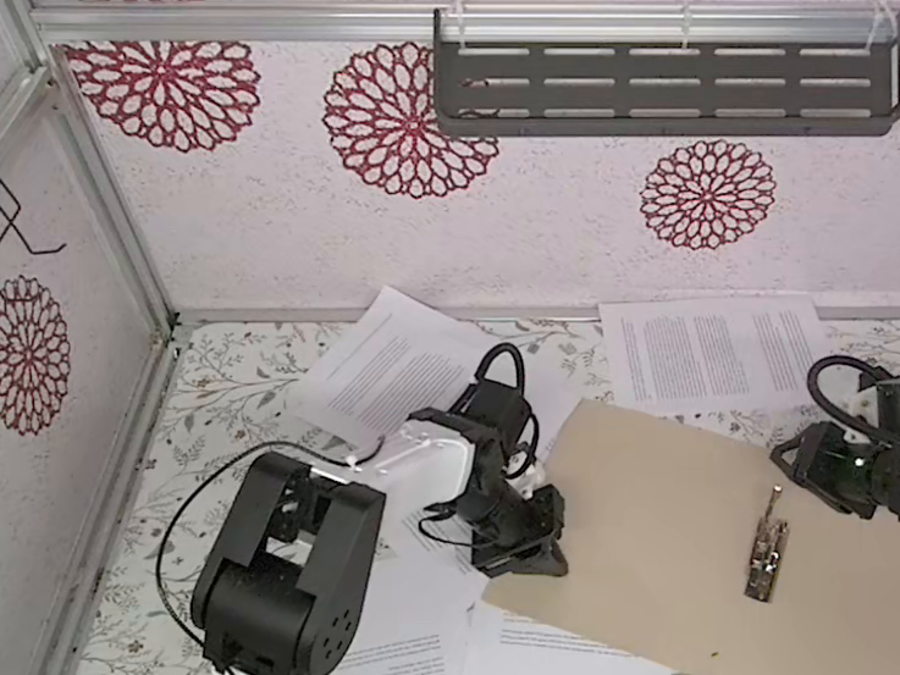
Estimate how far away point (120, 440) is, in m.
1.165
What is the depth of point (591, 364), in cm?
118.8
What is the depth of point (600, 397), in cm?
114.4
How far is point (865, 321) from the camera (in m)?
1.238
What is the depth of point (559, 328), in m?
1.233
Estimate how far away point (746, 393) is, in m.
1.159
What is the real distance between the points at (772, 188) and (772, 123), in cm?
20.0
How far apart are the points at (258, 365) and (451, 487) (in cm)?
53.8
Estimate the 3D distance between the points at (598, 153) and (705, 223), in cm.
18.2
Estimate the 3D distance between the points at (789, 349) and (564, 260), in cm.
32.3
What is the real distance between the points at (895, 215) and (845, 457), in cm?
42.5
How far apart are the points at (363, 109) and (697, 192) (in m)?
0.419
